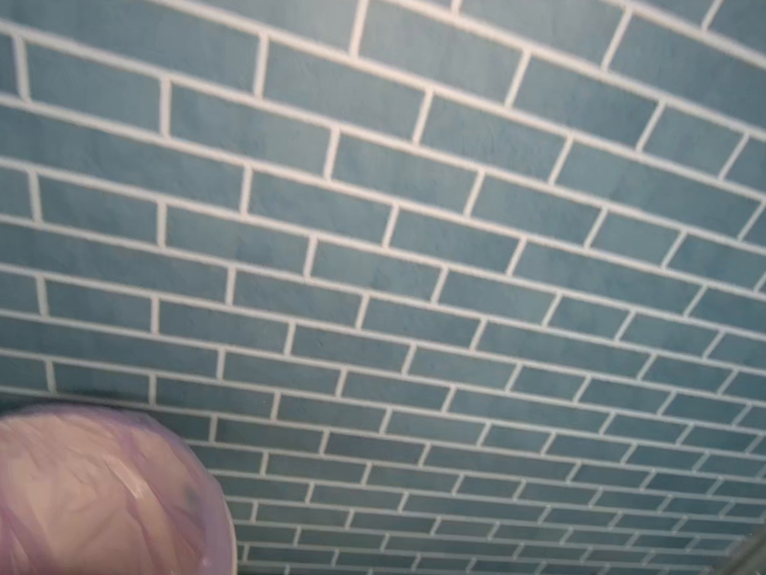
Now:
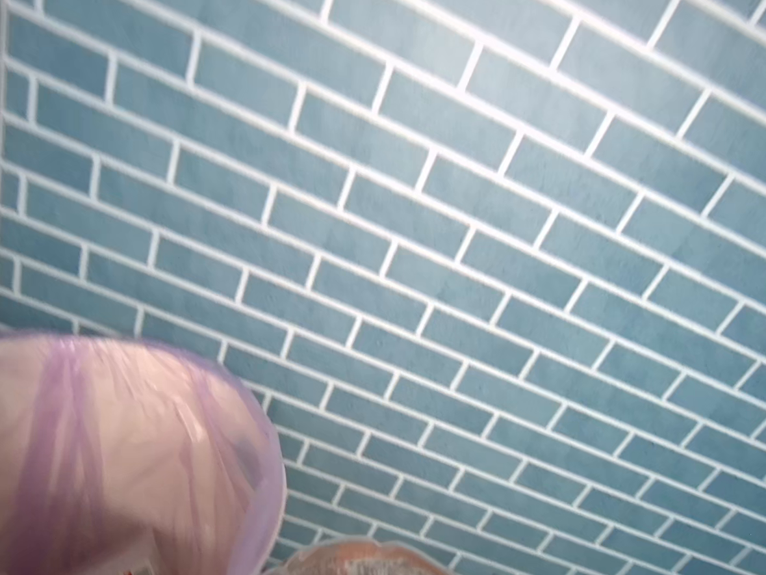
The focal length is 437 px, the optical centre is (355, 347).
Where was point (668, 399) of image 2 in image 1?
[621, 338]
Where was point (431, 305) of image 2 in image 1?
[366, 295]
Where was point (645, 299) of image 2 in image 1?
[587, 247]
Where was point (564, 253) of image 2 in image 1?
[497, 215]
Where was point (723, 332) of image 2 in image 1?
[668, 264]
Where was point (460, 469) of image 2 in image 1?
[426, 444]
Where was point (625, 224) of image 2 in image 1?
[557, 174]
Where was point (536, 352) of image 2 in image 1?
[483, 320]
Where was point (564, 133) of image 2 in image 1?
[478, 85]
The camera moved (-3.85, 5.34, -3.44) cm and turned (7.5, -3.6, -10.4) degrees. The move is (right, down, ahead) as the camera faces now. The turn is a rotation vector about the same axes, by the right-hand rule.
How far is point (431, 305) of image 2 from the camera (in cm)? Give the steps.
Same point in image 1: (366, 295)
Lens distortion: small
Corrected for the turn = (366, 295) rotated by (-7.5, 3.6, 10.4) degrees = (397, 357)
Shift in y = 357 - 305 = 52 px
Pixels from centre = 357 - 347 = 10 px
Depth = (focal length · move down - pixels from centre · move ahead) / shift = (437 · 5.34 - 10 · (-3.44)) / 52 = (2333.58 - (-34.4)) / 52 = 2367.98 / 52 = 45.5 cm
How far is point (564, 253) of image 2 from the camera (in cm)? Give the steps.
Same point in image 1: (497, 215)
Lens distortion: small, but non-square pixels can throw off triangulation
Depth ≈ 42.3 cm
